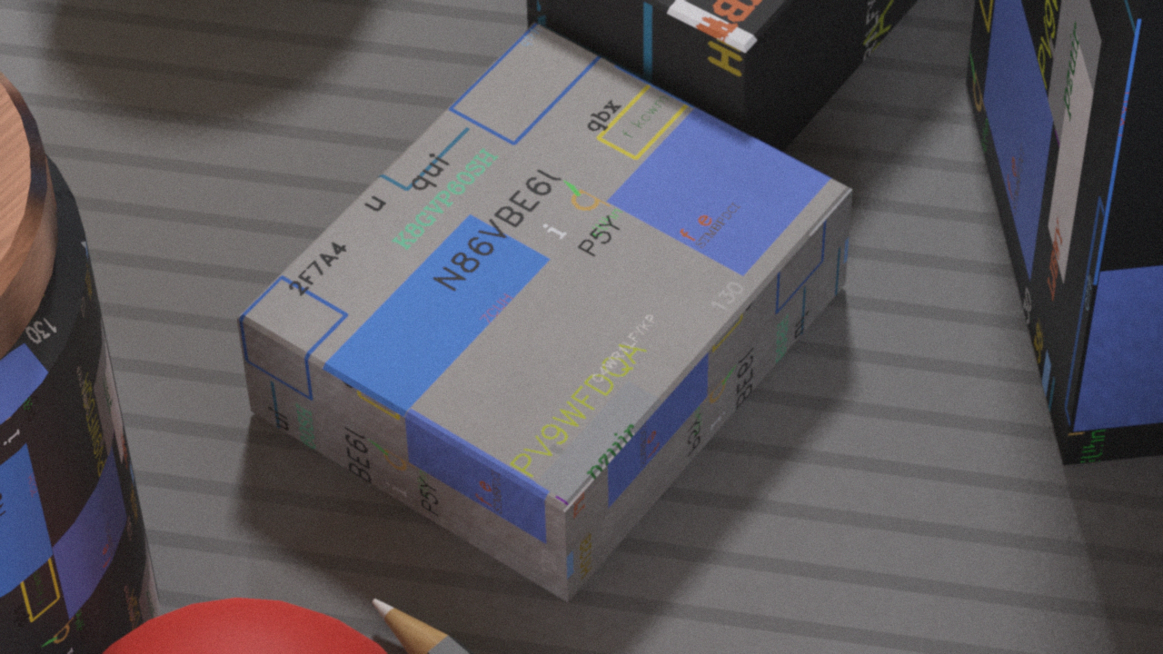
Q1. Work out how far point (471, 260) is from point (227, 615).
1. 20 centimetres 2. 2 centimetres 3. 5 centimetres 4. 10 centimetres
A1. 4.

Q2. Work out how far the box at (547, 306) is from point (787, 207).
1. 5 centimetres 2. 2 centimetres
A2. 1.

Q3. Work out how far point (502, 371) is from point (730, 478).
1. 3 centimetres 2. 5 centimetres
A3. 2.

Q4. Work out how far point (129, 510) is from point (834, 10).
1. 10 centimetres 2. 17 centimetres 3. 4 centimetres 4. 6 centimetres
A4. 2.

